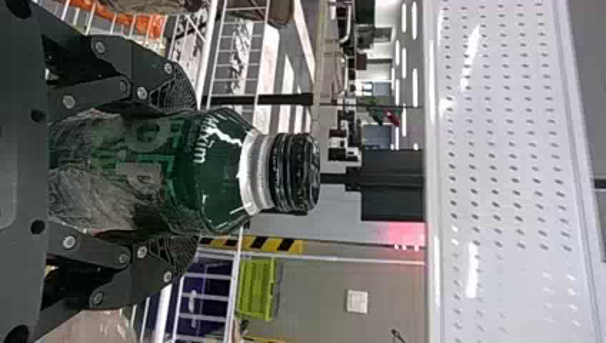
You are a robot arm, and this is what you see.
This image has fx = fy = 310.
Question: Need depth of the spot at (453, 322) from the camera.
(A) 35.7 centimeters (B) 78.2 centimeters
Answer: (A) 35.7 centimeters

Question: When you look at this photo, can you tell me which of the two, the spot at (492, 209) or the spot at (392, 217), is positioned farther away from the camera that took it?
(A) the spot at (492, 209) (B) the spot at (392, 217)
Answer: (B) the spot at (392, 217)

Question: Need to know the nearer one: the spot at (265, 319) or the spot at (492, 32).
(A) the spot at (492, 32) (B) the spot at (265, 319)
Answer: (A) the spot at (492, 32)

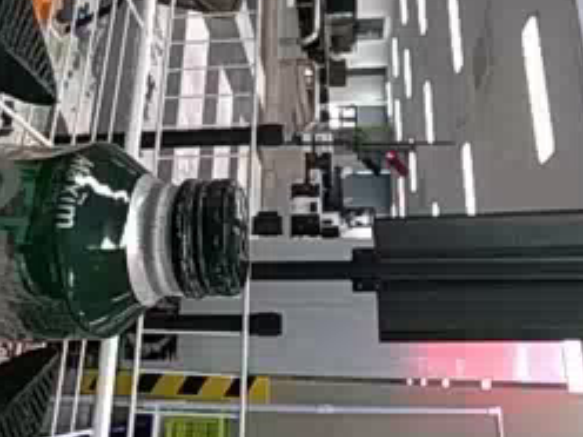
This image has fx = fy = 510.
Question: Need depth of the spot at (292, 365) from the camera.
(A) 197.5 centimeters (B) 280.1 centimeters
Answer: (A) 197.5 centimeters

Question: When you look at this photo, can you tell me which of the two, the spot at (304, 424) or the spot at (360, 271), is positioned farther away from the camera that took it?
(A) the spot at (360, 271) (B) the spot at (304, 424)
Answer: (B) the spot at (304, 424)

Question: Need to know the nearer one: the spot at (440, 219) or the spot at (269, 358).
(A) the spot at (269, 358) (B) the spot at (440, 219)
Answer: (B) the spot at (440, 219)

